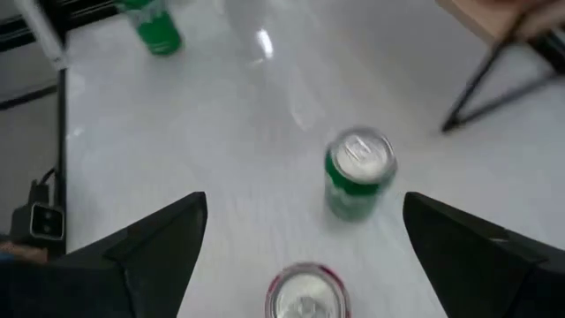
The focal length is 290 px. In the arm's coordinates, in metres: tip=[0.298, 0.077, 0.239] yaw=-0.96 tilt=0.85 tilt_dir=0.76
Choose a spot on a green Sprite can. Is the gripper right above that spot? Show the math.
Green Sprite can: pixel (359, 155)
Where the gripper would land: (326, 275)
Gap right in the picture ~ 0.038 m
Gap up in the picture ~ 0.087 m
Picture right, in the arm's axes = (cos(yaw), sin(yaw)) = (cos(-0.96), sin(-0.96)) = (0.574, -0.819)
Picture up, in the arm's axes = (-sin(yaw), cos(yaw)) = (0.819, 0.574)
Move = gap right * picture right + gap up * picture up = 0.038 * (0.574, -0.819) + 0.087 * (0.819, 0.574) = (0.093, 0.019) m
Target = tip + move = (0.298, 0.077) + (0.093, 0.019) = (0.391, 0.096) m
Distance to move = sqrt(0.093**2 + 0.019**2) = 0.095 m
Lined up (within 0.02 m)? 0.095 >= 0.02, so no
